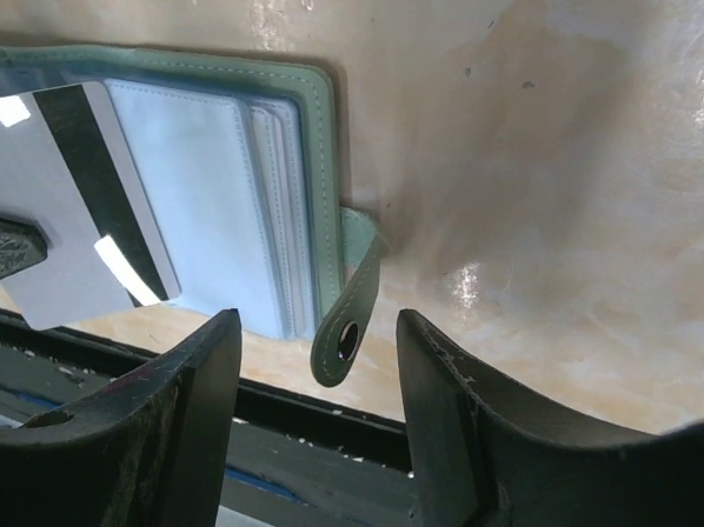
How much approach distance remains between the fingertips and the credit card at (10,180)? About 2.9 centimetres
how much to nudge the hand left or right for the credit card at (10,180) Left 8.9 centimetres
my fingertips and the open card holder at (325,162), less than 2.1 centimetres apart? Nope
